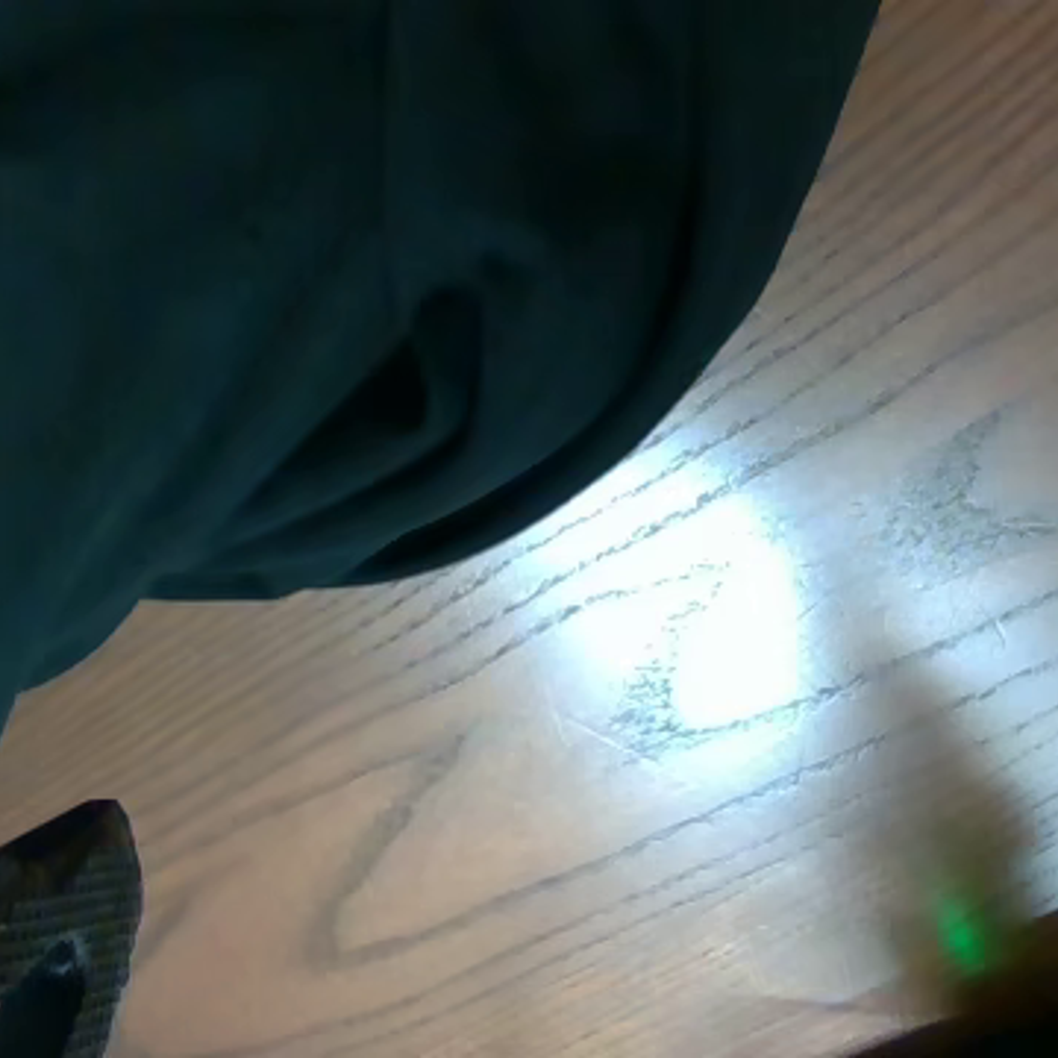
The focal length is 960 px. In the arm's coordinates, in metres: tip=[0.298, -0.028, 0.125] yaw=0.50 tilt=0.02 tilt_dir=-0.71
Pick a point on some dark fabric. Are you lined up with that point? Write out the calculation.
Dark fabric: at (207, 292)
Spot straight below the gripper: (599, 428)
Offset right in the picture ~ -0.080 m
Offset up in the picture ~ 0.031 m
Picture right, in the arm's axes = (cos(yaw), sin(yaw)) = (cos(0.50), sin(0.50)) = (0.878, 0.479)
Picture up, in the arm's axes = (-sin(yaw), cos(yaw)) = (-0.479, 0.878)
Move = offset right * picture right + offset up * picture up = -0.080 * (0.878, 0.479) + 0.031 * (-0.479, 0.878) = (-0.085, -0.011) m
Goal = tip + move = (0.298, -0.028) + (-0.085, -0.011) = (0.213, -0.039) m
Distance to move = sqrt((-0.085)**2 + (-0.011)**2) = 0.086 m
Lined up (within 0.02 m)? 0.086 >= 0.02, so no
